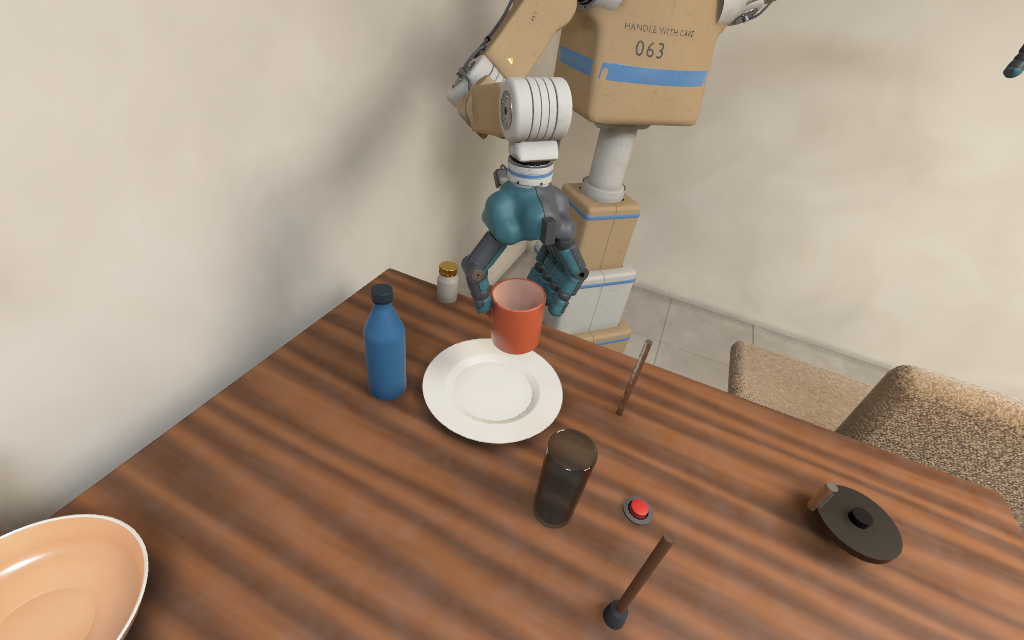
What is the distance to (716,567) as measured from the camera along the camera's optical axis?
0.644 m

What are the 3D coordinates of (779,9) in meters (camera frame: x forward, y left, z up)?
(1.786, -1.054, 1.223)

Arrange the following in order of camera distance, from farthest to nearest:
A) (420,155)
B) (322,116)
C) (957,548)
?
(420,155) > (322,116) > (957,548)

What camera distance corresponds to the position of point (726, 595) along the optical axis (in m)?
0.616

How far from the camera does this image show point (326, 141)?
102.2 cm

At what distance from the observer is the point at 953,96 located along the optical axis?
1721 mm

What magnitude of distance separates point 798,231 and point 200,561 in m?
2.497

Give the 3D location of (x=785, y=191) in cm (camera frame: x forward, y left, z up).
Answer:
(211.0, -127.2, 59.8)

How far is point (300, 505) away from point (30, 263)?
0.488m

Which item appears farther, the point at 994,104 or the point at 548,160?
the point at 994,104

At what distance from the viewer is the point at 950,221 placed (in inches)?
75.77

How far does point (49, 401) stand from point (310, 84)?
714mm

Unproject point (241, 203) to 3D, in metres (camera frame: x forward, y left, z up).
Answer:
(0.876, 0.523, 0.225)

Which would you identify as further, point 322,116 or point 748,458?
point 322,116

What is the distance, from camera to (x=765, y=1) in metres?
1.094

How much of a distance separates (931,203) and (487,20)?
1.966 meters

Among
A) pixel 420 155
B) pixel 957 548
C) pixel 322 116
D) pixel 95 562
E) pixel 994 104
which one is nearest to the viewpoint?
pixel 95 562

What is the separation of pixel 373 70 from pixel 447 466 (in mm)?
932

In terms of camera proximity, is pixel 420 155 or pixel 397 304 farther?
pixel 420 155

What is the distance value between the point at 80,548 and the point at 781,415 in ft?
3.656

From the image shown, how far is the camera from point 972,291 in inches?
79.72

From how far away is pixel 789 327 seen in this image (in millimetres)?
2440

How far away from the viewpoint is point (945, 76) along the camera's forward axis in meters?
1.701
